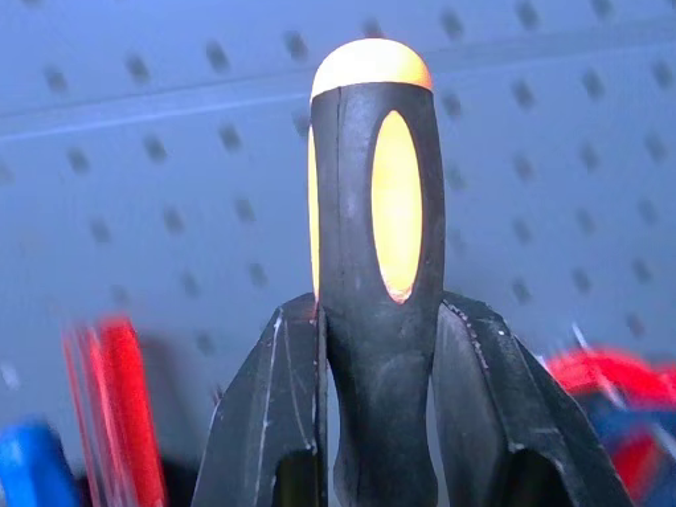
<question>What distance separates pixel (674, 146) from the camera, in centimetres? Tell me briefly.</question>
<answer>Maybe 18.9 cm.</answer>
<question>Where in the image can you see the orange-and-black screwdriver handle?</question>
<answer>(376, 250)</answer>
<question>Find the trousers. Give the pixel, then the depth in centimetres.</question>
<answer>I'd need a view that shows the trousers, and this one doesn't.</answer>
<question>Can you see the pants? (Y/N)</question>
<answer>N.</answer>
